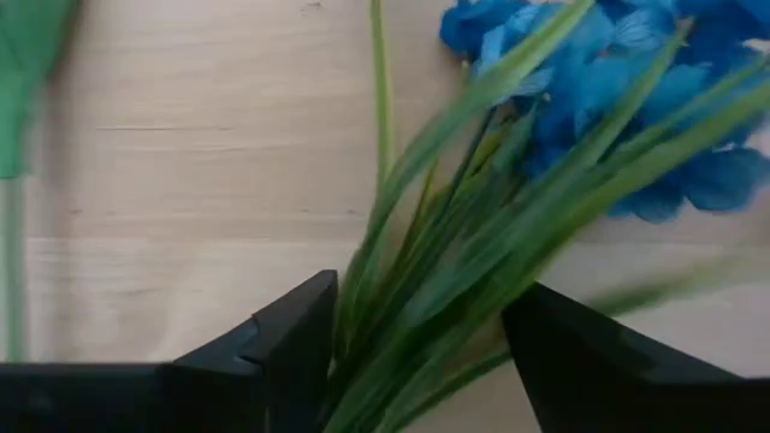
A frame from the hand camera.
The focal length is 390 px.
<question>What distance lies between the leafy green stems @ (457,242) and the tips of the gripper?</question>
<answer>1.7 cm</answer>
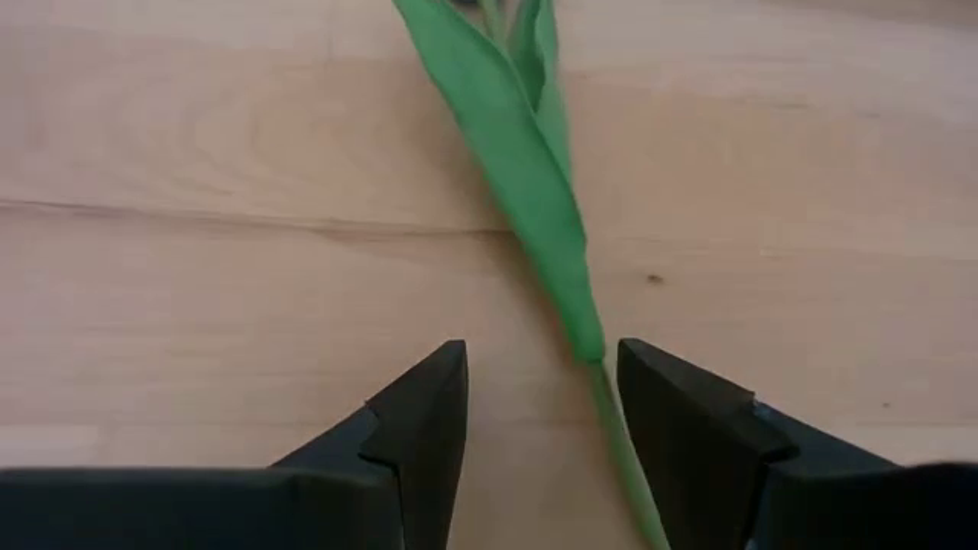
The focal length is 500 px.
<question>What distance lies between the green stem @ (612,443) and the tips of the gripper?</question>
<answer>2.9 cm</answer>
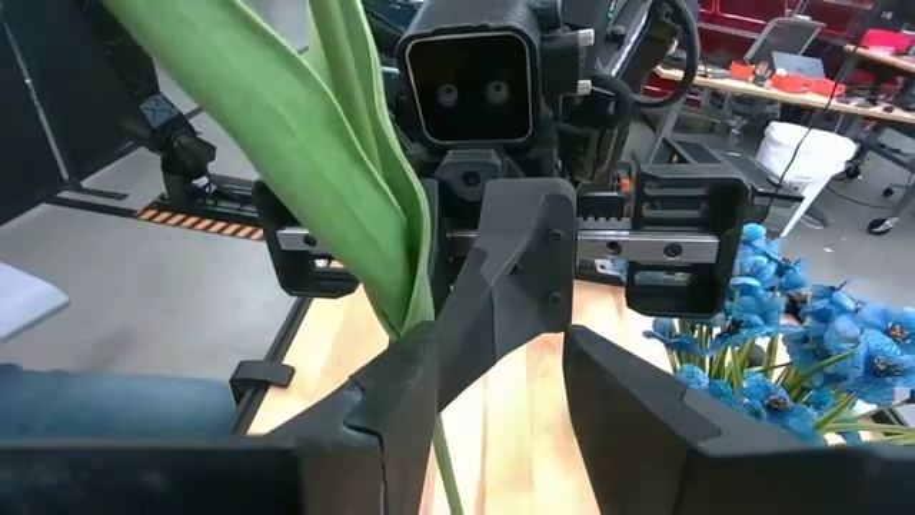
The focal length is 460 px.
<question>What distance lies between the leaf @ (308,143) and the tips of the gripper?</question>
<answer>6.1 cm</answer>
